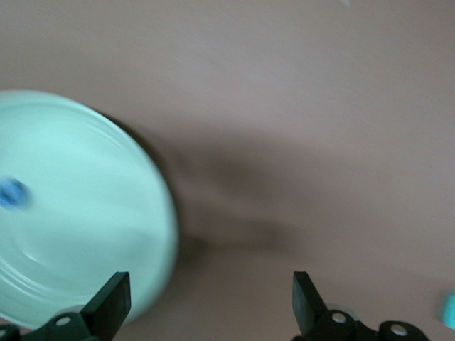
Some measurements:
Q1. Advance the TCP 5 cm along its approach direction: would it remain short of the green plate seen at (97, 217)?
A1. Yes

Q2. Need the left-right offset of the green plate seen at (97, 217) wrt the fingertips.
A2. 10.4 cm left

